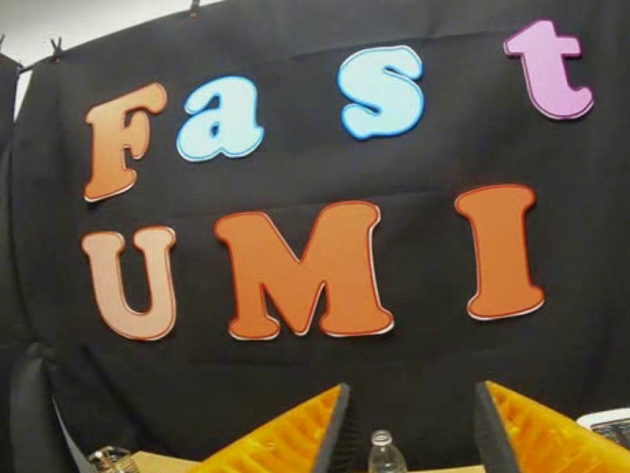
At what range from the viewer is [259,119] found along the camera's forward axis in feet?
3.193

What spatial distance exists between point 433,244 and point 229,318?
470mm

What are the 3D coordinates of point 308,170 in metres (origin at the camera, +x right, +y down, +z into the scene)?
(-0.015, -0.157, 0.926)

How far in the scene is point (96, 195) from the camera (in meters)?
1.001

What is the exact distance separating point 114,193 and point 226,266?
35.8cm

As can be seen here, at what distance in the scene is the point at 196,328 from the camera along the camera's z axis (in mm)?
950

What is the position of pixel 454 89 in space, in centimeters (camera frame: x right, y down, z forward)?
(29.7, -36.5, 87.7)

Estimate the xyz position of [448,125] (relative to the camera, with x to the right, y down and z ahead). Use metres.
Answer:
(0.277, -0.265, 0.865)

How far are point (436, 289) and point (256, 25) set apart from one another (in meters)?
0.853

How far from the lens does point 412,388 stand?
834 millimetres

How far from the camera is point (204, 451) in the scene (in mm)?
939

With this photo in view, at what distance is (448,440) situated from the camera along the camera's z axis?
805mm

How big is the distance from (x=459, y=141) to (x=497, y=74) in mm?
216

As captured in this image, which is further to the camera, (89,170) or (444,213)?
(89,170)

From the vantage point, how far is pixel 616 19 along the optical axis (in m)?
0.809

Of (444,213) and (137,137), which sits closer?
(444,213)

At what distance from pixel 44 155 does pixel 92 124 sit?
17.6 cm

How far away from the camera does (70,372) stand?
98.3 centimetres

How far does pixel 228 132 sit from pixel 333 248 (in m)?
0.394

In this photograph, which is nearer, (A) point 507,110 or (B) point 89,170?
(A) point 507,110

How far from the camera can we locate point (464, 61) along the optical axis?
88.4cm
